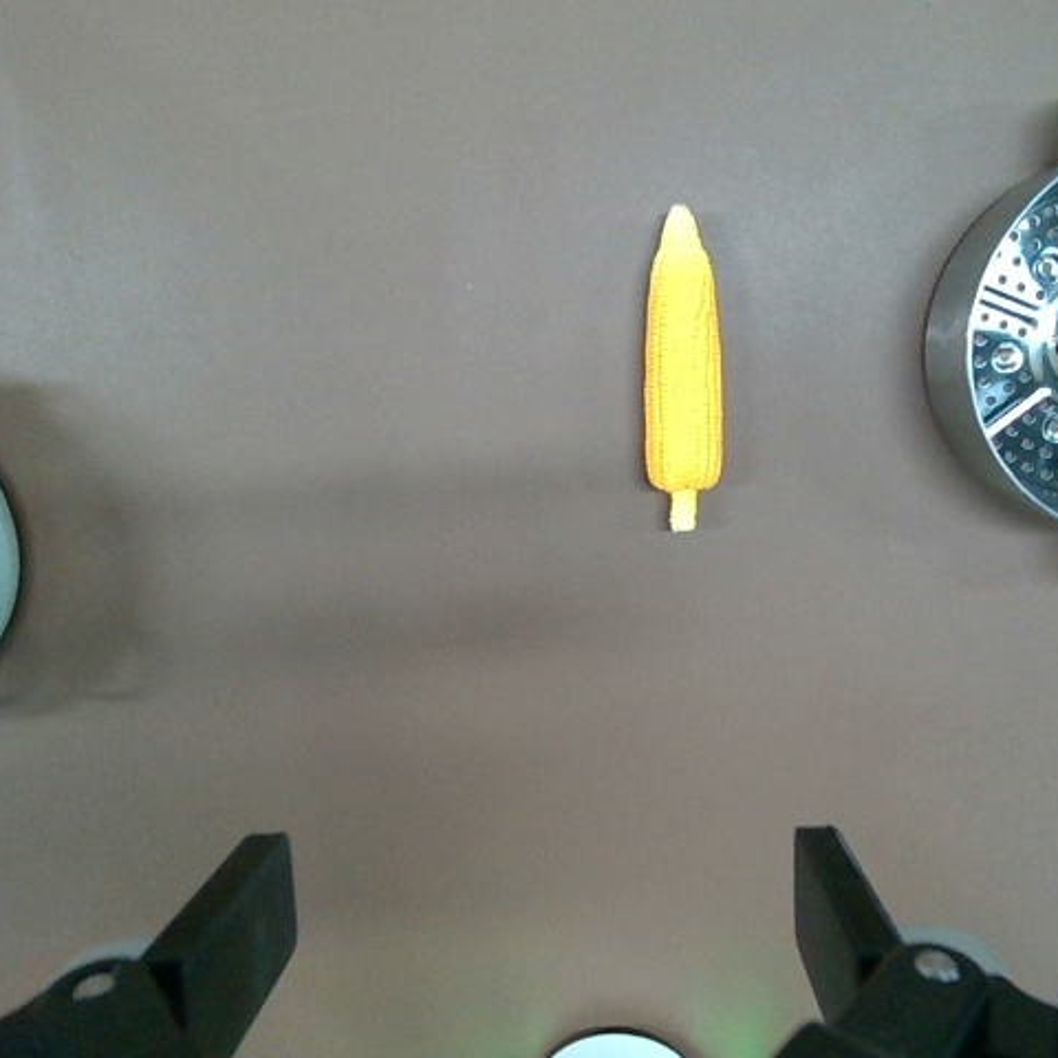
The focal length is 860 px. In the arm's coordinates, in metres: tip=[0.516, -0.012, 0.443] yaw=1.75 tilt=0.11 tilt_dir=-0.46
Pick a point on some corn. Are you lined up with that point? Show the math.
Corn: pixel (682, 386)
Spot straight below the gripper: (621, 489)
Error right in the picture ~ 0.041 m
Error up in the picture ~ 0.073 m
Picture right, in the arm's axes = (cos(yaw), sin(yaw)) = (cos(1.75), sin(1.75)) = (-0.178, 0.984)
Picture up, in the arm's axes = (-sin(yaw), cos(yaw)) = (-0.984, -0.178)
Move = error right * picture right + error up * picture up = 0.041 * (-0.178, 0.984) + 0.073 * (-0.984, -0.178) = (-0.079, 0.027) m
Target = tip + move = (0.516, -0.012) + (-0.079, 0.027) = (0.437, 0.015) m
Distance to move = sqrt((-0.079)**2 + 0.027**2) = 0.083 m
Lined up (within 0.02 m)? 0.083 >= 0.02, so no
